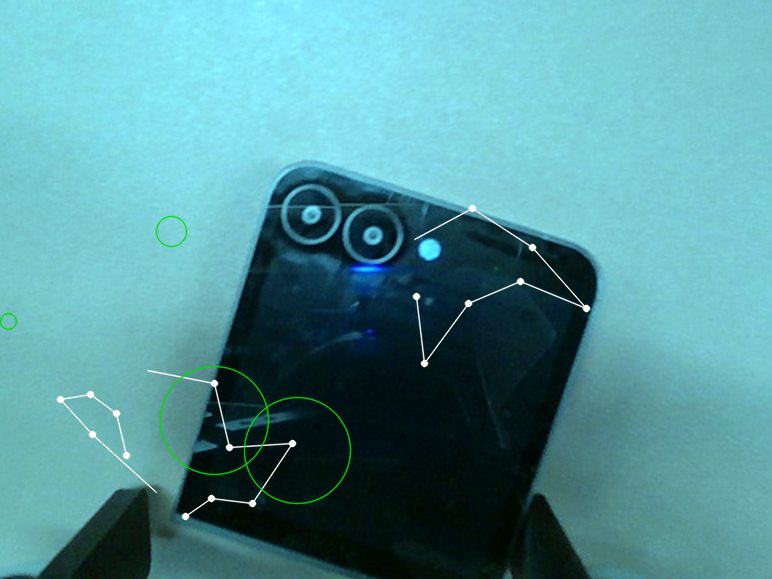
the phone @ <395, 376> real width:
74 mm
